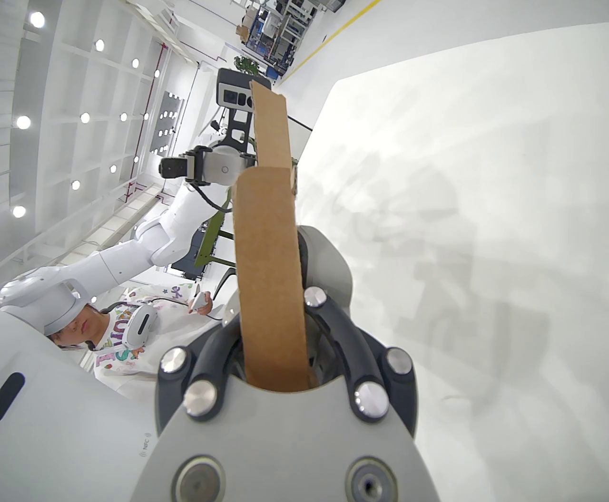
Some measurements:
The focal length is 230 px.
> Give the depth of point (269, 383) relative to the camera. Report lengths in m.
0.076 meters or so.
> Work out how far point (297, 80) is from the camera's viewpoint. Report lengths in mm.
Roughly 3343 millimeters.
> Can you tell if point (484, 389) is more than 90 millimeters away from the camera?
Yes
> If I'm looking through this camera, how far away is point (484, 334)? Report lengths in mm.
Maybe 162 millimeters.
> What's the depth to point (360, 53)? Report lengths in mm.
Estimated at 1847 millimeters.
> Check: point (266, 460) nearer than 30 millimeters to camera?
No
